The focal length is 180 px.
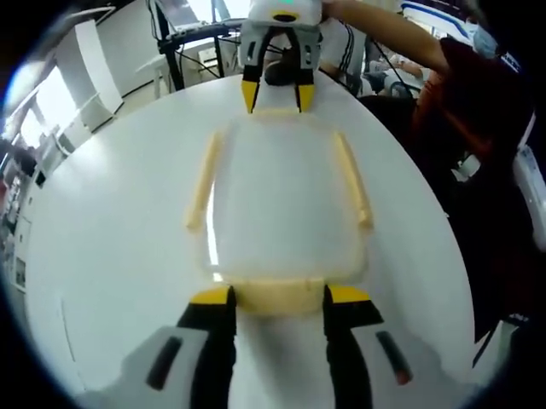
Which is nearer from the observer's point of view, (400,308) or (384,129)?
(400,308)

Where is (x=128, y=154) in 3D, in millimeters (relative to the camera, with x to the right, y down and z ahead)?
(-246, -82, 214)

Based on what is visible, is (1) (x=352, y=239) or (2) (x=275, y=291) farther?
(1) (x=352, y=239)

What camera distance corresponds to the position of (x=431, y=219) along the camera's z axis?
146 millimetres

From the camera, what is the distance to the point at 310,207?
0.156m

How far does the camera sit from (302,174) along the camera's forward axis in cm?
17.5

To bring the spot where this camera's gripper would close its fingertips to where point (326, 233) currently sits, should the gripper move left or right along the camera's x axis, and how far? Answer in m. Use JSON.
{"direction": "right", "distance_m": 0.043}

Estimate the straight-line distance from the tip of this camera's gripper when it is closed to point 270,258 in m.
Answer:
0.014

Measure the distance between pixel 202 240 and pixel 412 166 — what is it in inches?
10.17

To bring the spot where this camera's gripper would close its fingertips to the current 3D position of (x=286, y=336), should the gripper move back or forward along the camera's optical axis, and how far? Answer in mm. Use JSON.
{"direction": "back", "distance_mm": 20}

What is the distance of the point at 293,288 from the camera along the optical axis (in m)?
0.118

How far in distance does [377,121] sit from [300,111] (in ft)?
0.413

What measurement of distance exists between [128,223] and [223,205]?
12.2 centimetres

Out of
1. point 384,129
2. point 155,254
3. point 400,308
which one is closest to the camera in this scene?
point 400,308

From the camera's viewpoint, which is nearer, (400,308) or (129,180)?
(400,308)

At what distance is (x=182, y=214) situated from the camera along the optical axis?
156mm

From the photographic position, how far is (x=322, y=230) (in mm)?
145

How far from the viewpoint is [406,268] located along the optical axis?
0.404ft

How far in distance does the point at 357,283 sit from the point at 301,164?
0.409 feet

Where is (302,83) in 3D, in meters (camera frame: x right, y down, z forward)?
(0.033, -0.154, 0.192)

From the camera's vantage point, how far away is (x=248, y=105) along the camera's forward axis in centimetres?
21.0

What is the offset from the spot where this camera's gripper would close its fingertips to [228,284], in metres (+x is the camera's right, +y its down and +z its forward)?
(-0.035, 0.011, 0.000)

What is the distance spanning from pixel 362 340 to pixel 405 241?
0.407 ft

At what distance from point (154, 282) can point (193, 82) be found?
8.562 ft

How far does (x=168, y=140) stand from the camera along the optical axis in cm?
21.8

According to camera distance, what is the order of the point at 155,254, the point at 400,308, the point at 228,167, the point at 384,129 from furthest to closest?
the point at 384,129
the point at 228,167
the point at 155,254
the point at 400,308

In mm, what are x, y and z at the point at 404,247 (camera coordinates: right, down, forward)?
(119, 40, 133)
